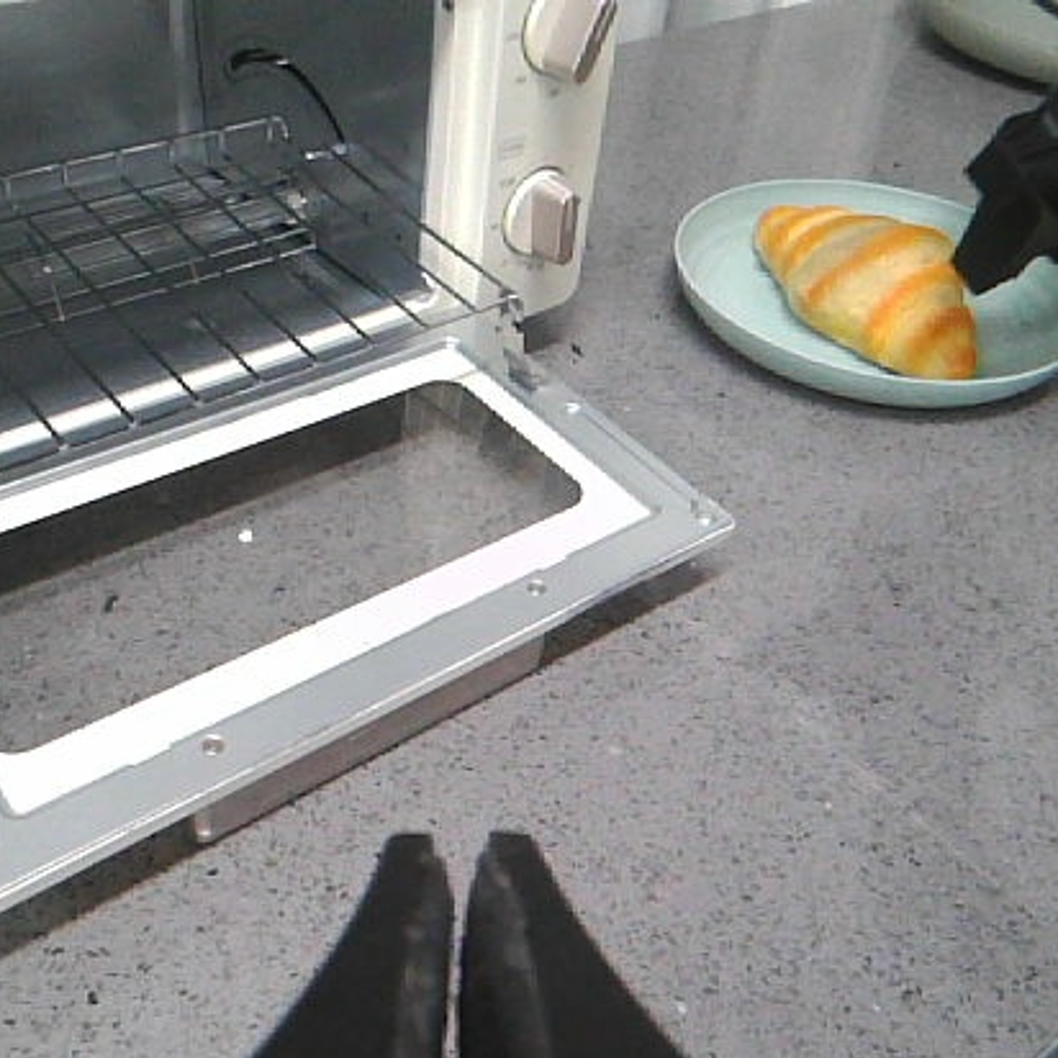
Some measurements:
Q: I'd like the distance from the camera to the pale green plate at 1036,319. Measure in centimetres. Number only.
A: 62.4
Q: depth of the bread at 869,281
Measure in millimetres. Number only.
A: 590
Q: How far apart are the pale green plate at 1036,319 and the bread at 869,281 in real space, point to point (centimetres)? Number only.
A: 9.9
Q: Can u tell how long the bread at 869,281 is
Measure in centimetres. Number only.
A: 10.1
